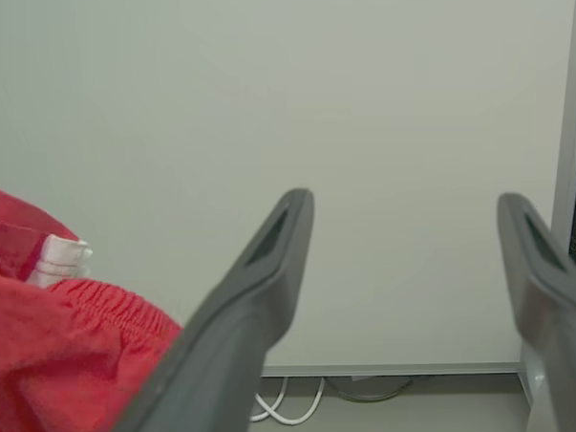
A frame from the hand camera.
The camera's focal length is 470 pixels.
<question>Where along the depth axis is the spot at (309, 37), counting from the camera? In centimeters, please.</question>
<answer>About 54.3 cm.</answer>
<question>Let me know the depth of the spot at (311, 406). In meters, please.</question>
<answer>About 0.771 m.</answer>
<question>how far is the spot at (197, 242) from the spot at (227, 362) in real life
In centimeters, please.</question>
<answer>About 62.5 cm.</answer>
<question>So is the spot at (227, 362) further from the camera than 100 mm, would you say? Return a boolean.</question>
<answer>False</answer>
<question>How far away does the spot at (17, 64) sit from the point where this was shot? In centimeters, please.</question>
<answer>About 63.7 cm.</answer>
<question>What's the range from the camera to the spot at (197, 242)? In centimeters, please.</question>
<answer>About 68.8 cm.</answer>
